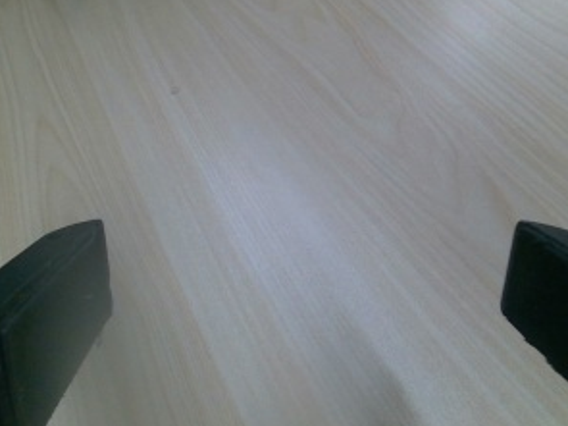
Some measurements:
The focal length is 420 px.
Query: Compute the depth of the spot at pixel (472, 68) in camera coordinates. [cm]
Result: Its depth is about 24.2 centimetres.
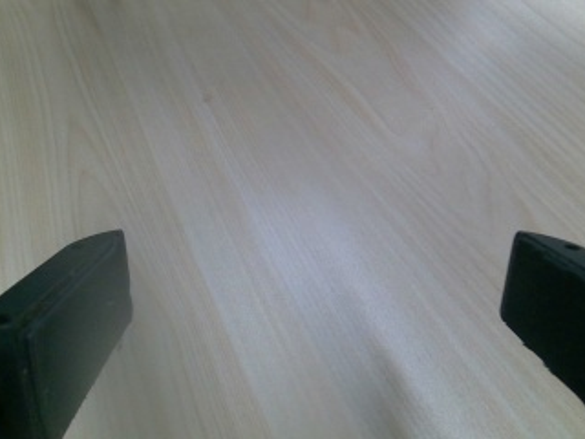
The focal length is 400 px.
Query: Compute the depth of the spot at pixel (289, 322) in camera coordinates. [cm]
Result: Its depth is about 16.9 centimetres.
